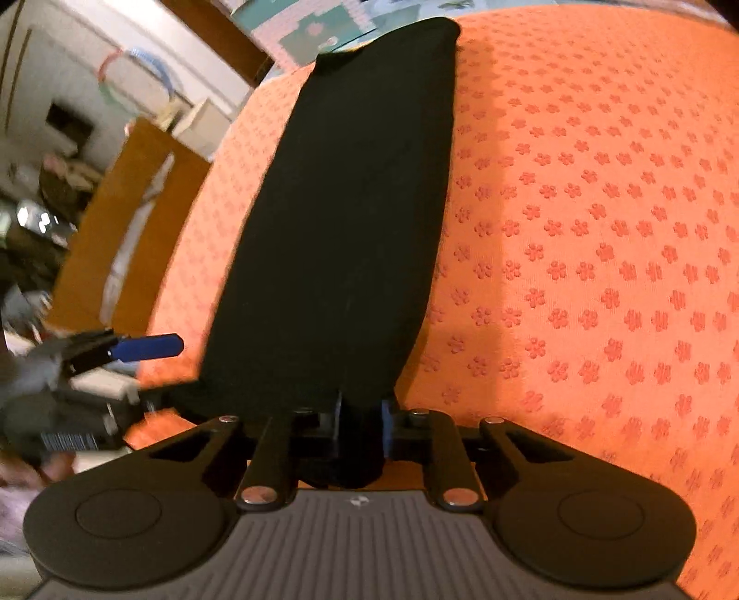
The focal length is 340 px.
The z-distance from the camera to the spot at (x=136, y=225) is 20.9 in.
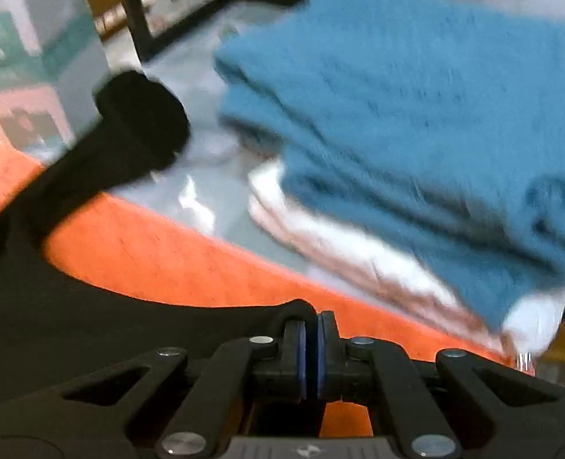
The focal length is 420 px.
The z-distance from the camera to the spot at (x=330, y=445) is 2.2 in.
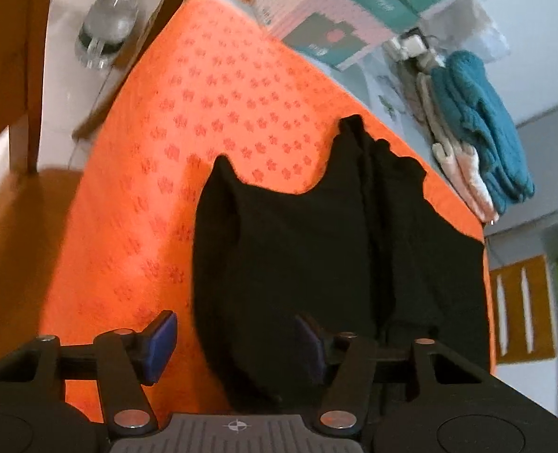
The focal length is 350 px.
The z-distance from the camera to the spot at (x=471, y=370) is 2.9 in.
